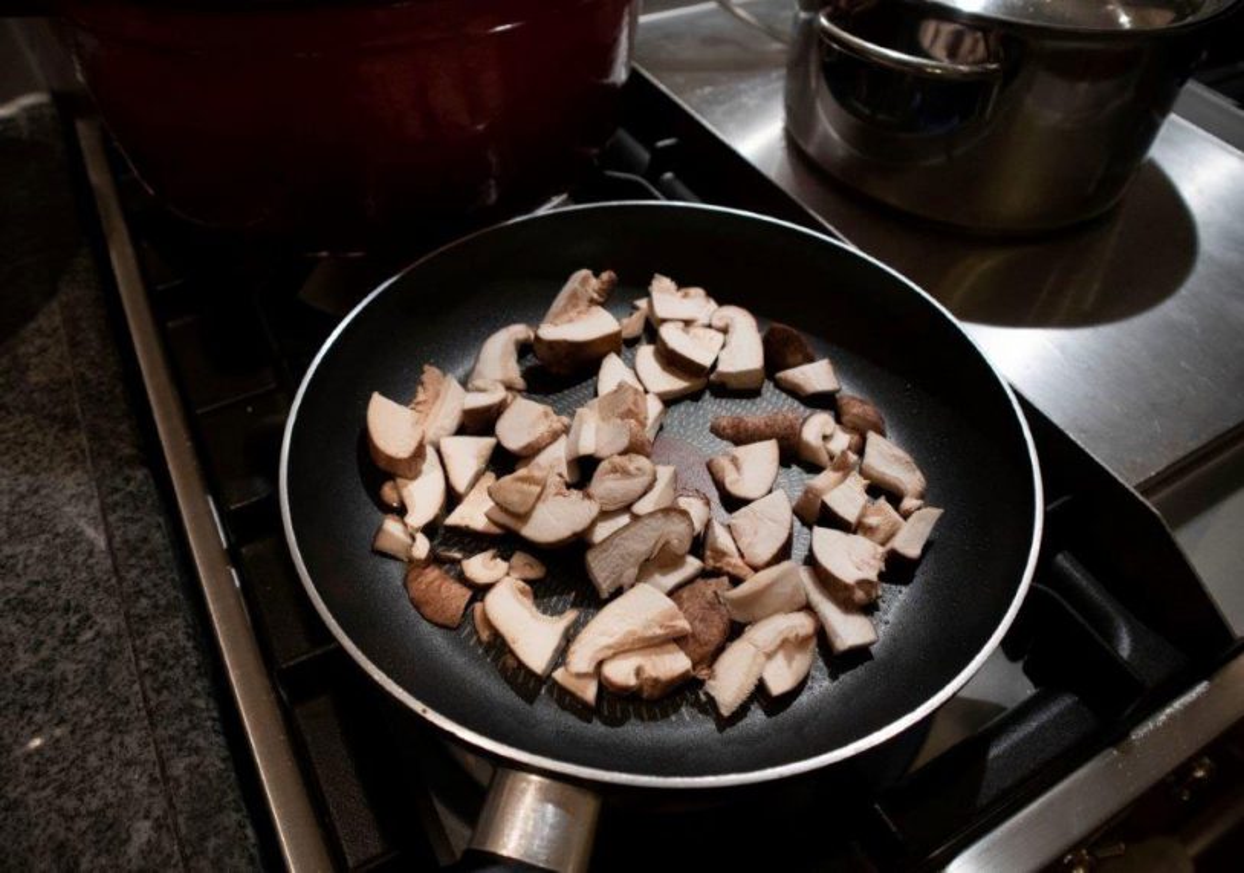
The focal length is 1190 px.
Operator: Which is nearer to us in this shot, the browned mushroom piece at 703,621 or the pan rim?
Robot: pan rim
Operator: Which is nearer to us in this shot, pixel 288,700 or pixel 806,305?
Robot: pixel 288,700
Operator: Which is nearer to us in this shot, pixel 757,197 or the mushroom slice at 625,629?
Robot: mushroom slice at 625,629
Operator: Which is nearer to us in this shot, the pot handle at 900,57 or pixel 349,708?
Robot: pixel 349,708
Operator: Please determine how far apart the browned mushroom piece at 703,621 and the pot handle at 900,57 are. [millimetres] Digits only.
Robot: 267
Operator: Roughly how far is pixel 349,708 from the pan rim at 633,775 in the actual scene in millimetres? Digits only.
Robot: 119
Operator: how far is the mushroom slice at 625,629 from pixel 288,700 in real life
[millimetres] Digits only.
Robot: 131
